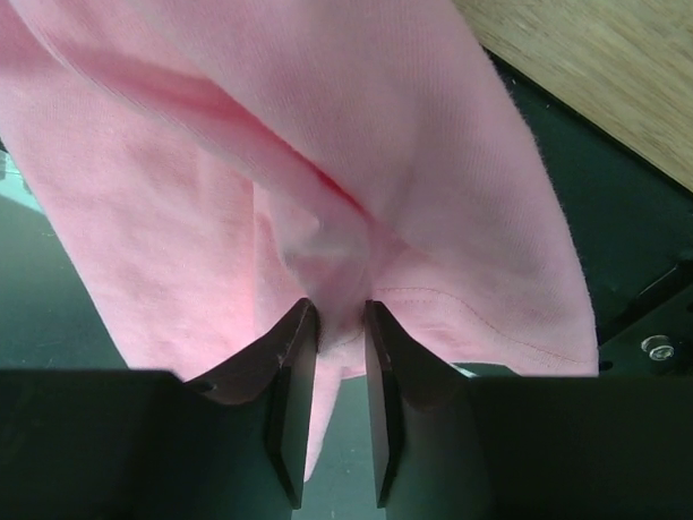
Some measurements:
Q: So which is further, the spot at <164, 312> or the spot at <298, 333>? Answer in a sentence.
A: The spot at <164, 312> is deeper.
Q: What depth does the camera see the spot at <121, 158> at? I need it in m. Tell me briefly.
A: 0.140 m.
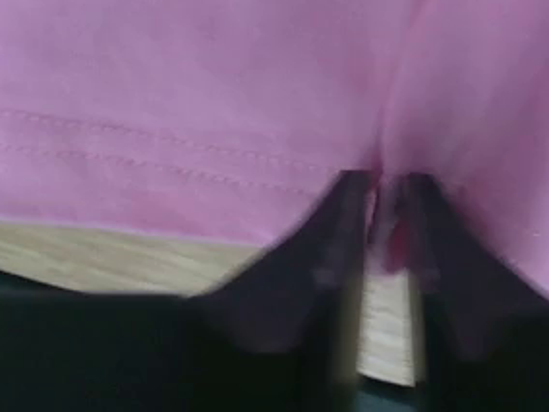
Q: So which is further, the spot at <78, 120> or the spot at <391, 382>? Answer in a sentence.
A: The spot at <391, 382> is deeper.
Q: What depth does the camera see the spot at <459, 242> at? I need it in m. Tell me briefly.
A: 0.105 m.
